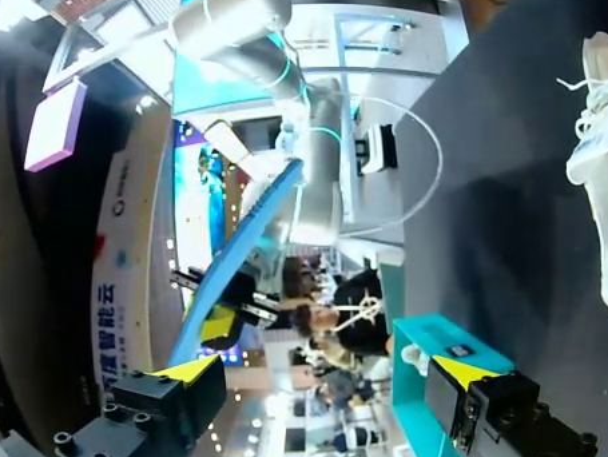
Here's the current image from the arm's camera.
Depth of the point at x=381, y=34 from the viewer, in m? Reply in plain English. Approximately 2.64 m.
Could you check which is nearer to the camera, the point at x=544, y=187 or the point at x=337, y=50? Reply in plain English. Closer: the point at x=544, y=187
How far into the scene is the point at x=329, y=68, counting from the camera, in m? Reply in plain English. Depth: 1.48 m.
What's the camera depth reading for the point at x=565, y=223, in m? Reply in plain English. The depth is 0.26 m.
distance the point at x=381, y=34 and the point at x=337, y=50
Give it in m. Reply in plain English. approx 1.05 m
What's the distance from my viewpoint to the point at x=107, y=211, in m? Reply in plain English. Roughly 4.78 m.
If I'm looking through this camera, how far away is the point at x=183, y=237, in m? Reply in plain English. About 6.18 m.
